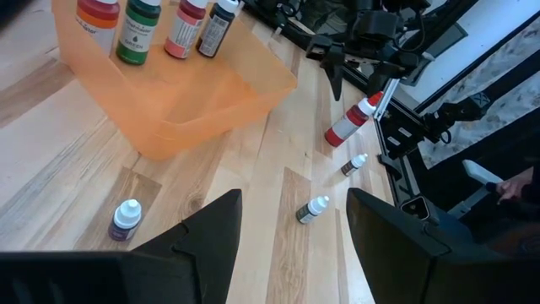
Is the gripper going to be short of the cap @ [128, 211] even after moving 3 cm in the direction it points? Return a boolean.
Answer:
True
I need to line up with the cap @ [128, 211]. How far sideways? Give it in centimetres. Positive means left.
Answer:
+11.5
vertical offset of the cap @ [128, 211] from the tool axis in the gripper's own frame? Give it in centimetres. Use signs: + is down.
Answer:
+5.1
